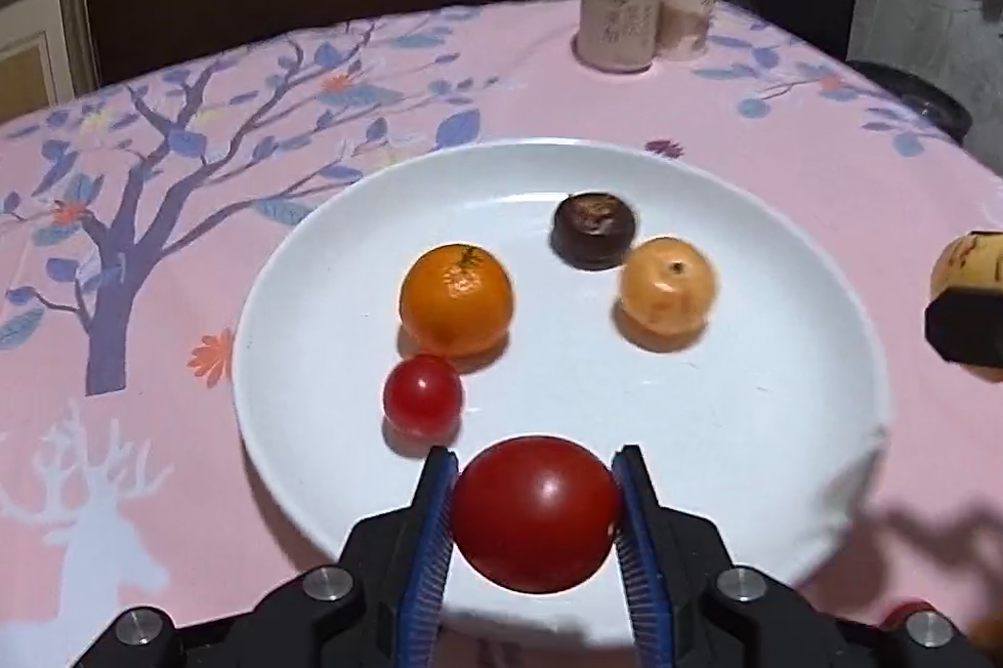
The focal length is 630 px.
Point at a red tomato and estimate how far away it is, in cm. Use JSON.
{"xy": [532, 507], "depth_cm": 10.0}
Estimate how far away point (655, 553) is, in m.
0.086
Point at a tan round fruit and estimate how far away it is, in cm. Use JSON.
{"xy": [669, 286], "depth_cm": 25.5}
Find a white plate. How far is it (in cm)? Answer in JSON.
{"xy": [759, 424], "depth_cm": 23.8}
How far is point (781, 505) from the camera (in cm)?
20.5
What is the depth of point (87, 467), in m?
0.210
